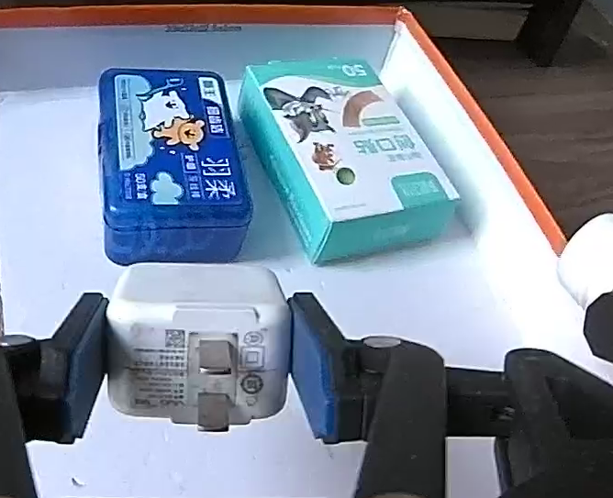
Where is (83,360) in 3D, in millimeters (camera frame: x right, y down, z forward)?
(-38, 20, 115)

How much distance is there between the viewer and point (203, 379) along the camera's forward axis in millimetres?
135

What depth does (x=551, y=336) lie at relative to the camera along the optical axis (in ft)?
0.969

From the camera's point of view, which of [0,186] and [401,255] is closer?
[0,186]

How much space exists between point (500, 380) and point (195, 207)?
0.177 metres

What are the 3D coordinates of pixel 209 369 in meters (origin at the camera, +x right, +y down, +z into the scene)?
(-0.019, 0.024, 0.134)

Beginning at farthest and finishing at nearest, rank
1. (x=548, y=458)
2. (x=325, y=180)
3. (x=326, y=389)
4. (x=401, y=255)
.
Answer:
1. (x=401, y=255)
2. (x=325, y=180)
3. (x=326, y=389)
4. (x=548, y=458)

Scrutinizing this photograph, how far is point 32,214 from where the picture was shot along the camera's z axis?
277 mm

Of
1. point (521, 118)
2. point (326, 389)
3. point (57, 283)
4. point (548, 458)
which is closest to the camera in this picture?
point (548, 458)

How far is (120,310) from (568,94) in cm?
40.9

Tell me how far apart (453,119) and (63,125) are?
195mm

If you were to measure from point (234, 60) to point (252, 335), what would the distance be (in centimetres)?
23.7

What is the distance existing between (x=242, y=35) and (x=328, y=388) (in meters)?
0.264

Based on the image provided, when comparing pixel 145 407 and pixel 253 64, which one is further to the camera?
pixel 253 64

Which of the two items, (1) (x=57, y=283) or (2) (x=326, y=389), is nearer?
(2) (x=326, y=389)

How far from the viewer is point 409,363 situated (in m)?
0.104

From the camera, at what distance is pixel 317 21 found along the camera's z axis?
1.144 ft

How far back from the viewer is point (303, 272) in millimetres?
298

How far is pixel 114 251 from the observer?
267 mm

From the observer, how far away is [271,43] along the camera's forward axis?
345 millimetres

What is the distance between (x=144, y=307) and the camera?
5.26 inches

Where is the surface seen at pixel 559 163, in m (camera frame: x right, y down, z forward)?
(0.157, -0.048, 0.402)
